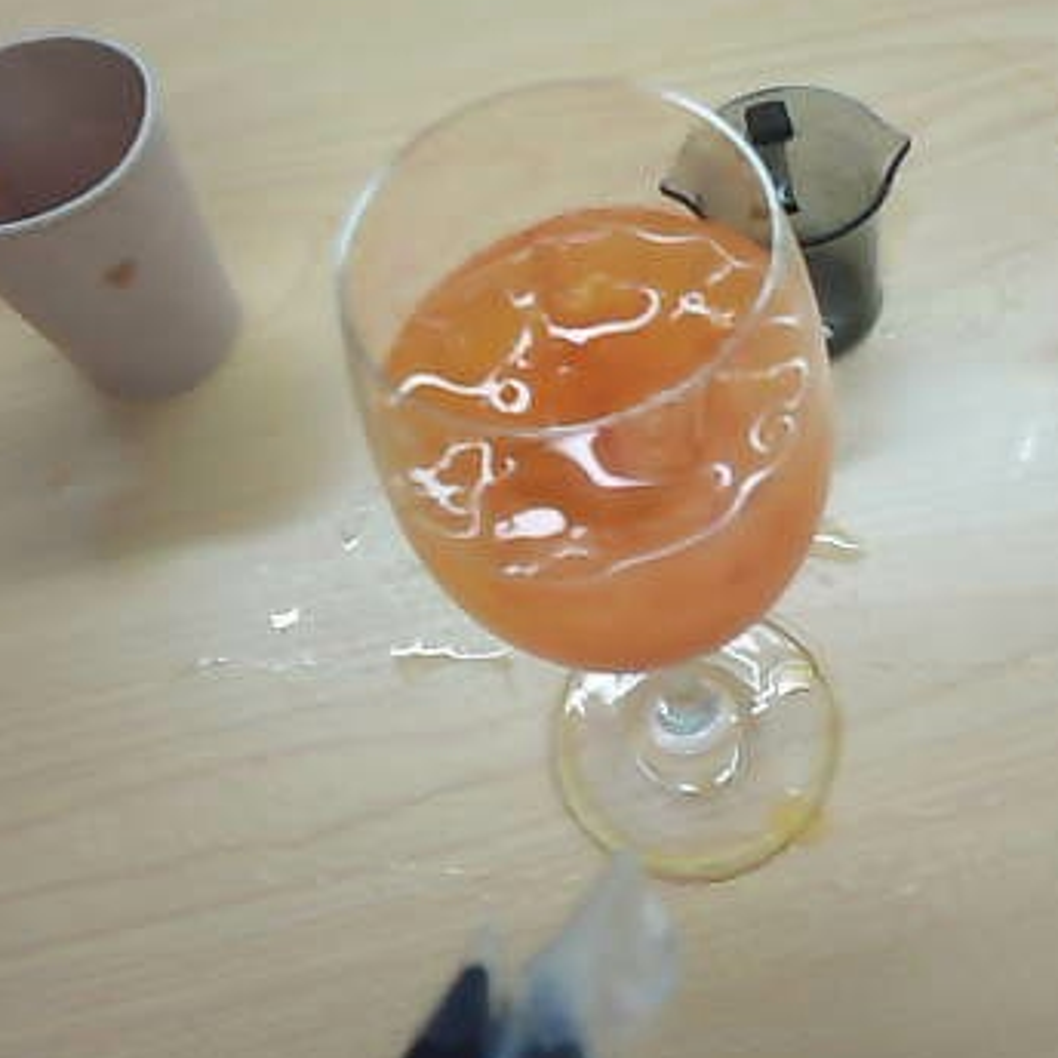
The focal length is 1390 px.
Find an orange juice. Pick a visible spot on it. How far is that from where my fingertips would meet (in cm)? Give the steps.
Where the fingertips would meet: pixel (501, 1024), depth ≈ 9.5 cm
Orange juice: pixel (601, 422), depth ≈ 19.6 cm
Forward = object depth - fingertip depth = 19.6 - 9.5 = 10.1 cm
Right of the fingertips ≈ 0.4 cm
Down from the fingertips ≈ -4.4 cm
Distance = √(forward² + right² + down²) = √(10.1² + 0.4² + (-4.4)²) = 11.0 cm
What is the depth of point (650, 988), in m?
0.337
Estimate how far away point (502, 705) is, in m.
0.379
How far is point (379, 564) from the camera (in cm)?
40.8
